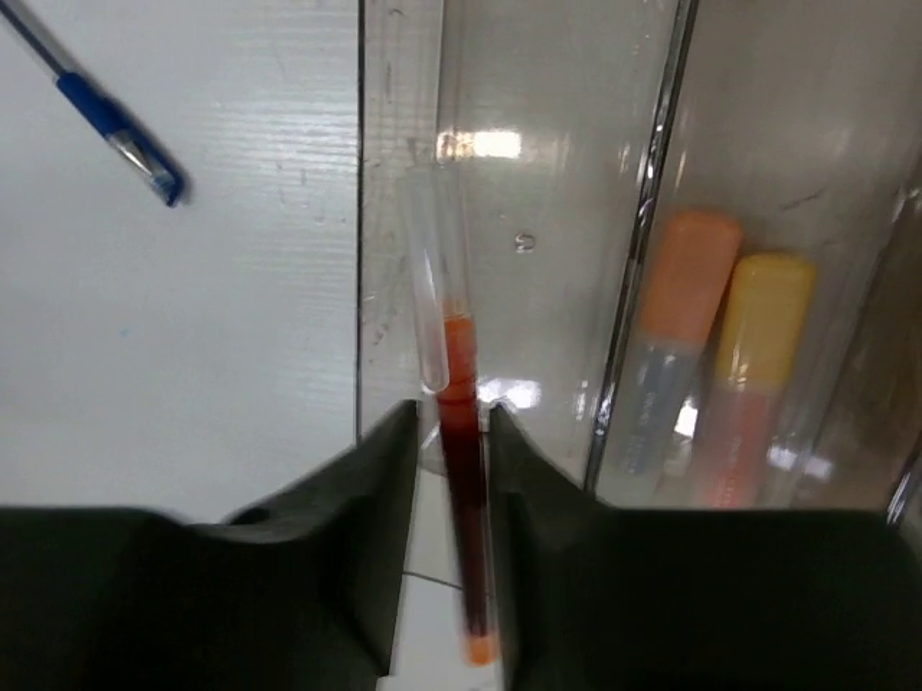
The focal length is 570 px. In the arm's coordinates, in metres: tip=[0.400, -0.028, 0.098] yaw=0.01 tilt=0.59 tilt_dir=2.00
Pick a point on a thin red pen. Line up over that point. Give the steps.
Thin red pen: at (461, 432)
Going straight down, the gripper lands at: (451, 414)
Gap right in the picture: about 0.004 m
Gap up in the picture: about -0.002 m
Picture right, in the arm's axes = (cos(yaw), sin(yaw)) = (cos(0.01), sin(0.01)) = (1.000, 0.010)
Picture up, in the arm's axes = (-sin(yaw), cos(yaw)) = (-0.010, 1.000)
Move = gap right * picture right + gap up * picture up = 0.004 * (1.000, 0.010) + (-0.002) * (-0.010, 1.000) = (0.004, -0.002) m
New position = tip + move = (0.400, -0.028) + (0.004, -0.002) = (0.404, -0.030) m
Length of the move = sqrt(0.004^2 + (-0.002)^2) = 0.004 m
Lined up before moving (within 0.02 m)? 0.004 < 0.02, so yes
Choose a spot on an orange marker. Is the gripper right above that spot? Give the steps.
Orange marker: at (677, 331)
Going straight down, the gripper lands at: (451, 414)
Gap right in the picture: about 0.059 m
Gap up in the picture: about 0.007 m
Picture right, in the arm's axes = (cos(yaw), sin(yaw)) = (cos(0.01), sin(0.01)) = (1.000, 0.010)
Picture up, in the arm's axes = (-sin(yaw), cos(yaw)) = (-0.010, 1.000)
Move = gap right * picture right + gap up * picture up = 0.059 * (1.000, 0.010) + 0.007 * (-0.010, 1.000) = (0.059, 0.008) m
New position = tip + move = (0.400, -0.028) + (0.059, 0.008) = (0.459, -0.020) m
Length of the move = sqrt(0.059^2 + 0.008^2) = 0.060 m
Lined up (within 0.02 m)? 0.060 >= 0.02, so no
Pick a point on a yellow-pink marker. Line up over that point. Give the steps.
Yellow-pink marker: at (752, 360)
Going straight down, the gripper lands at: (451, 414)
Gap right in the picture: about 0.084 m
Gap up in the picture: about 0.000 m
Picture right, in the arm's axes = (cos(yaw), sin(yaw)) = (cos(0.01), sin(0.01)) = (1.000, 0.010)
Picture up, in the arm's axes = (-sin(yaw), cos(yaw)) = (-0.010, 1.000)
Move = gap right * picture right + gap up * picture up = 0.084 * (1.000, 0.010) + 0.000 * (-0.010, 1.000) = (0.084, 0.001) m
New position = tip + move = (0.400, -0.028) + (0.084, 0.001) = (0.484, -0.027) m
Length of the move = sqrt(0.084^2 + 0.001^2) = 0.084 m
Lined up before moving (within 0.02 m)? 0.084 >= 0.02, so no
